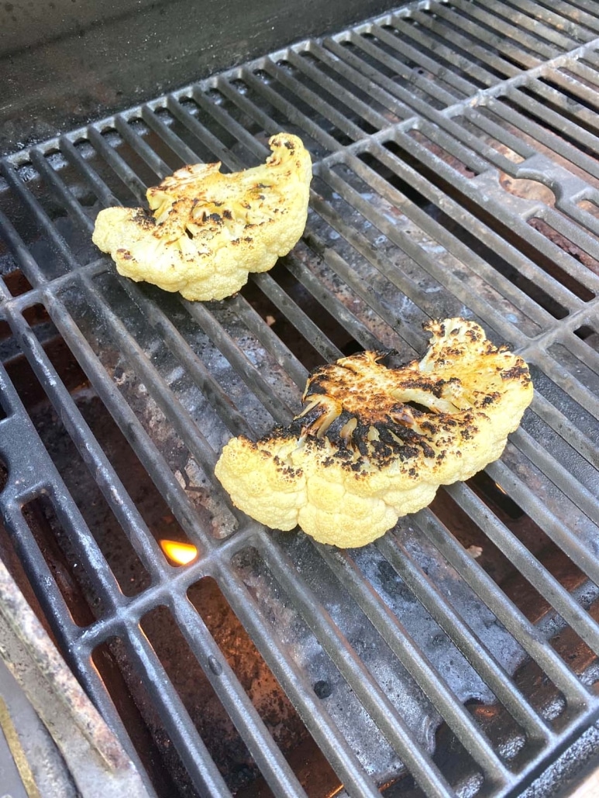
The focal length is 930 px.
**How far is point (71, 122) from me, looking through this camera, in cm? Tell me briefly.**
Approximately 60.4 cm.

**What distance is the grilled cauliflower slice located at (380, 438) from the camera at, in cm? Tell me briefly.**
43.5 cm from the camera.

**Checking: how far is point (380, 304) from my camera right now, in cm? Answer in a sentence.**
Point (380, 304) sits about 51.4 cm away.

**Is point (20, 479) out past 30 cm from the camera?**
Yes

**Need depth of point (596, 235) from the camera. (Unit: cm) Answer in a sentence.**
Point (596, 235) sits about 54.8 cm away.

